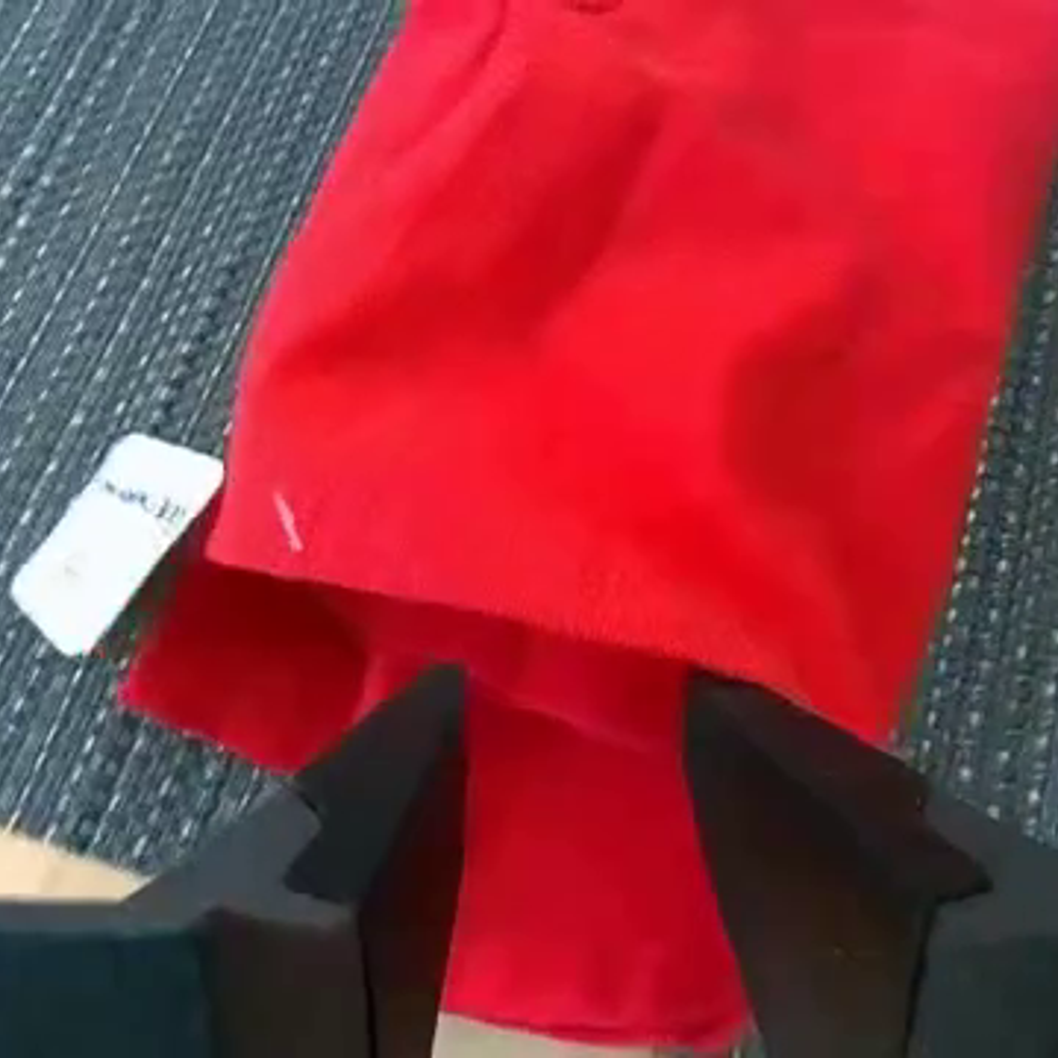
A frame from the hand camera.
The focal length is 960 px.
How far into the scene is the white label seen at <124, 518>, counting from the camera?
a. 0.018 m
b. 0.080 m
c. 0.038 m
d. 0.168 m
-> d. 0.168 m
